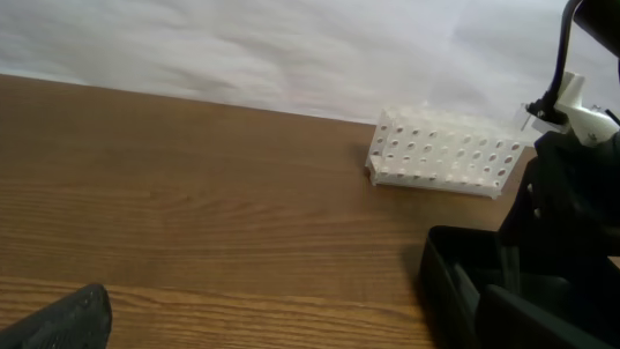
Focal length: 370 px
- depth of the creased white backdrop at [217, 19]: 54.2 cm
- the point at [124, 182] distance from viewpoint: 39.2 cm
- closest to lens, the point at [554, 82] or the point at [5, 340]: The point at [5, 340]
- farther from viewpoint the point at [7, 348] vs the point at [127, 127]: The point at [127, 127]
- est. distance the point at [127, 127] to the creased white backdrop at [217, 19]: 20.6 cm
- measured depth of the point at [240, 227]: 36.8 cm
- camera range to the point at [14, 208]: 32.7 cm
